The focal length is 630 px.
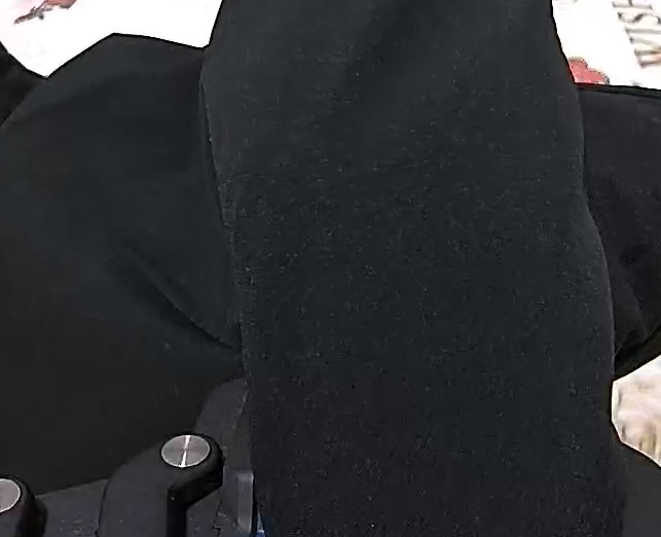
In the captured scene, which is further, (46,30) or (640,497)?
(46,30)

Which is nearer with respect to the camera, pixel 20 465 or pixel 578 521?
pixel 578 521

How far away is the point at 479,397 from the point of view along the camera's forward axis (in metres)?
0.073

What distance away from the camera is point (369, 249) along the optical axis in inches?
3.25

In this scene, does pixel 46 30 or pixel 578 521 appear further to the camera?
pixel 46 30

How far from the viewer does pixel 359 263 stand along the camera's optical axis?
0.082 meters

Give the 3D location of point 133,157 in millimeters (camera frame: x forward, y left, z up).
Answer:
(174, 57, 30)

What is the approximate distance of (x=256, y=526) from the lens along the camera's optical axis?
0.076 meters

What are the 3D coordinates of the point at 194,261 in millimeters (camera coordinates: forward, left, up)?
(157, 34, 1)

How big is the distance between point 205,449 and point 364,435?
0.080 ft

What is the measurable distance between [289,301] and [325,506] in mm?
27

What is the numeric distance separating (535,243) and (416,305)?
0.018m

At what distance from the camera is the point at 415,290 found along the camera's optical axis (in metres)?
0.079

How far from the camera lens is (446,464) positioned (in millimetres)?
71

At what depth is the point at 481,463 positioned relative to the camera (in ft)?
0.230

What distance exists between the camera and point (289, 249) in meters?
0.087

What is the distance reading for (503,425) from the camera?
7.2 centimetres

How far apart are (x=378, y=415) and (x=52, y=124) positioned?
0.152 metres

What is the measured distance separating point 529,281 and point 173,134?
129 millimetres

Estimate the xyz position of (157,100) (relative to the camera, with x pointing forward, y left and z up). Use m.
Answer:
(0.183, 0.053, 0.050)

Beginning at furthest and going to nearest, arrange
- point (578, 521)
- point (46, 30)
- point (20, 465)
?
point (46, 30), point (20, 465), point (578, 521)

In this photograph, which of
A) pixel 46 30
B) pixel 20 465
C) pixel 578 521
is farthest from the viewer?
pixel 46 30
